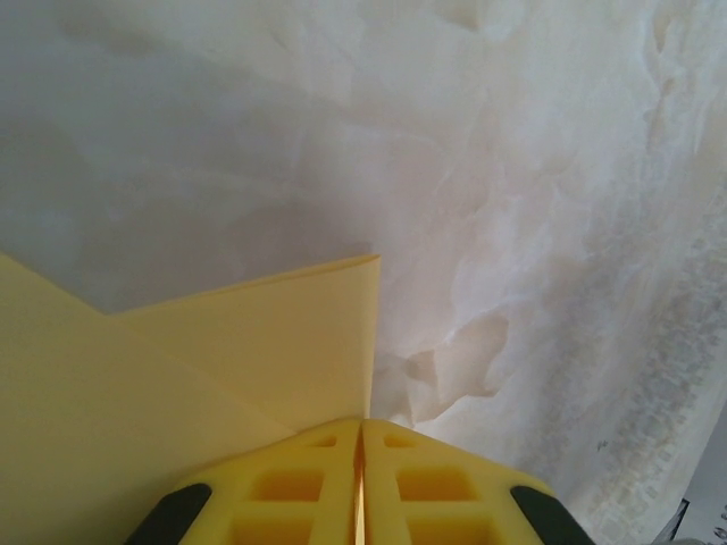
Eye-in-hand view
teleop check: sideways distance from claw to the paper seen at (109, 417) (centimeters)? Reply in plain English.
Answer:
Centering the tool tip on the paper seen at (109, 417) calls for a sideways translation of 3.3 centimeters left.
